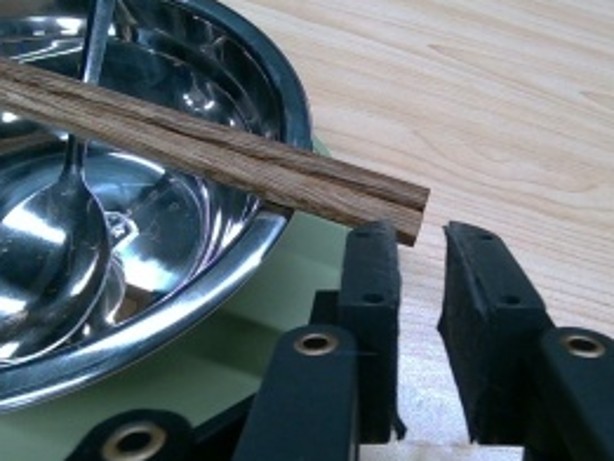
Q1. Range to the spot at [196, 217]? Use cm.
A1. 16.4 centimeters

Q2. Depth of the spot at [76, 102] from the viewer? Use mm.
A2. 115 millimeters

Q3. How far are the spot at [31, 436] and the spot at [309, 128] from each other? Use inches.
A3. 4.0 inches

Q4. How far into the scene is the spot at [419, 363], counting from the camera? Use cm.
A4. 14.9 centimeters

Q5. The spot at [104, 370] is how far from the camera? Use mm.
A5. 93 millimeters

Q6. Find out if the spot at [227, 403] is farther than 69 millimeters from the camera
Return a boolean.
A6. True

